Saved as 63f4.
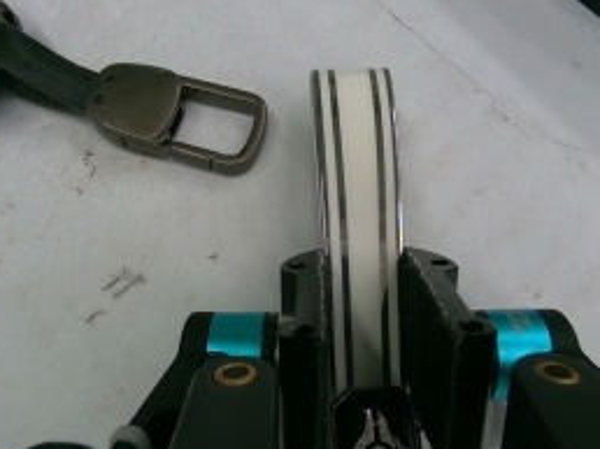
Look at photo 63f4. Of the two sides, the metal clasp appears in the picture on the left.
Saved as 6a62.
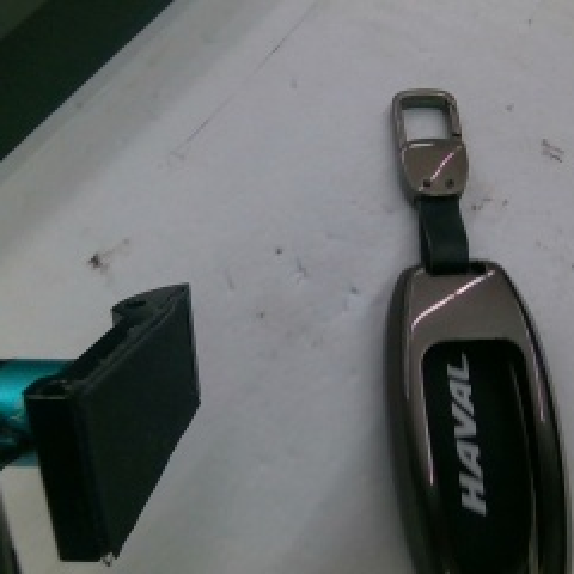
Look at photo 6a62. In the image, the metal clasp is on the right.
